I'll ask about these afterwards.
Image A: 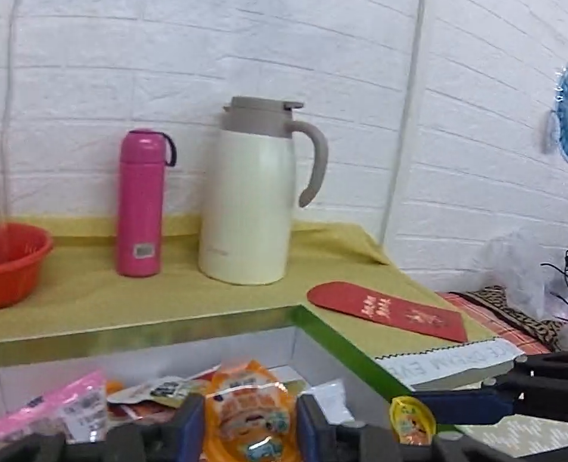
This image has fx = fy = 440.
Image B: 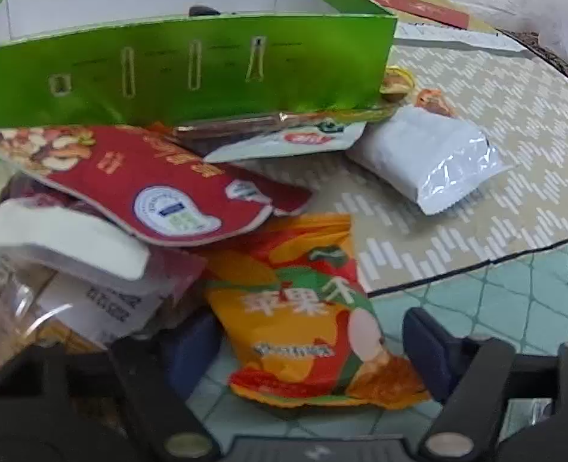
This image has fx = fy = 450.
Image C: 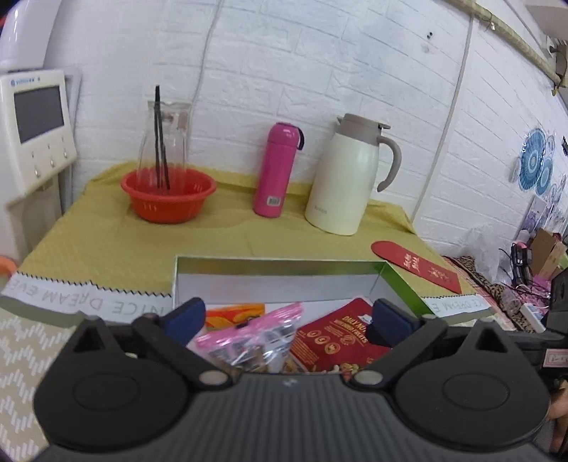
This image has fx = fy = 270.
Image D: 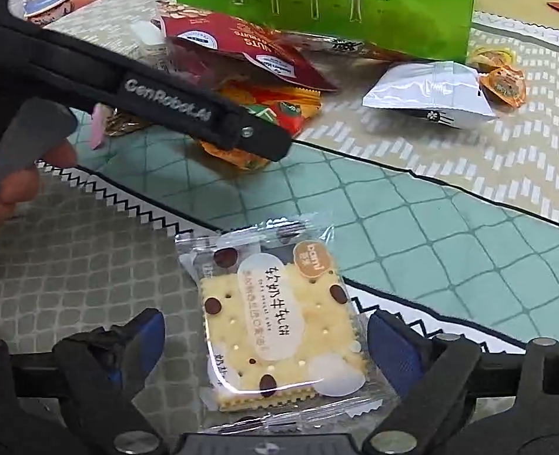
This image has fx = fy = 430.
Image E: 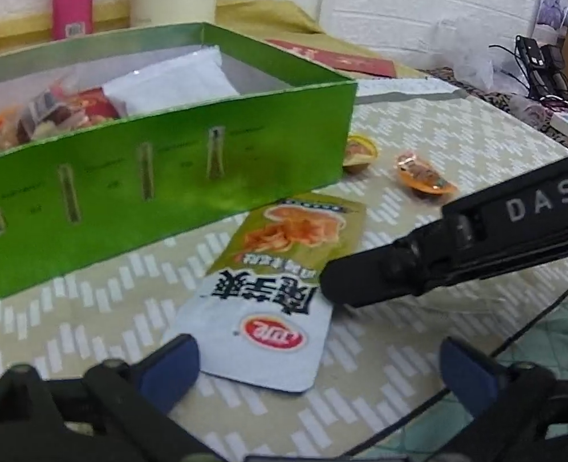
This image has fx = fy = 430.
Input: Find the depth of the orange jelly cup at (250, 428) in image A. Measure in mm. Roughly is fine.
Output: 144 millimetres
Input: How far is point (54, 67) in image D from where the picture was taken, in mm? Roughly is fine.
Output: 130 millimetres
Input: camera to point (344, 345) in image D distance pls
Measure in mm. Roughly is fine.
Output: 137 millimetres
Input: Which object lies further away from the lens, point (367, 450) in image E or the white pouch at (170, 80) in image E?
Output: The white pouch at (170, 80) in image E
